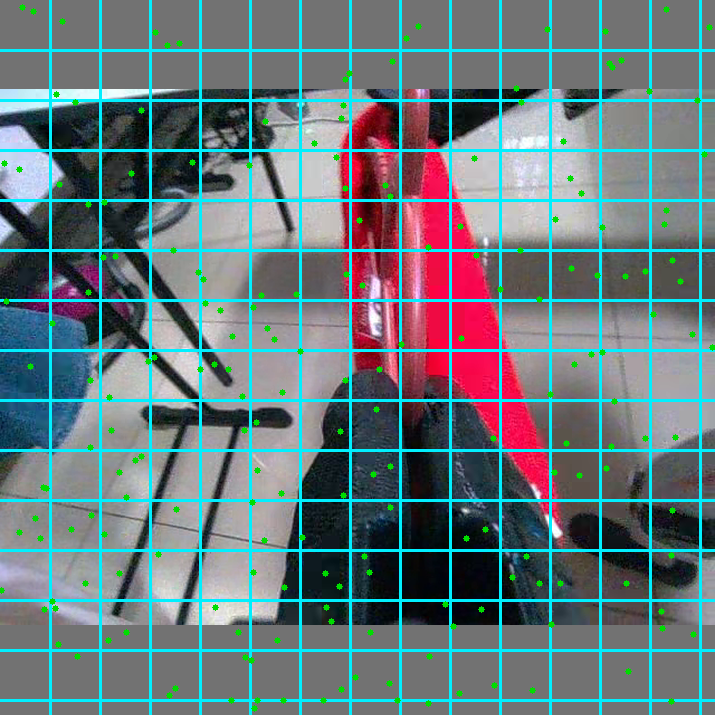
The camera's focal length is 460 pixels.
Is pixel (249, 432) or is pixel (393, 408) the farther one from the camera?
pixel (249, 432)
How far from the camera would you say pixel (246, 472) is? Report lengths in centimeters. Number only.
100.3
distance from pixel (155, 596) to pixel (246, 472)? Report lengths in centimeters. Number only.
29.0
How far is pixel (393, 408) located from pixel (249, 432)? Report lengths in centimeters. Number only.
102.9
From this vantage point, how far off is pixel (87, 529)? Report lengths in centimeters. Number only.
101.6
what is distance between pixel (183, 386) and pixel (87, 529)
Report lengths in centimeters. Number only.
40.0
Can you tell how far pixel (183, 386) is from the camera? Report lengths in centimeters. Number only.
98.4
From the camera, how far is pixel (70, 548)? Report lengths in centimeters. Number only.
99.8
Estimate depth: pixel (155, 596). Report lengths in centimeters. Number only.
89.8
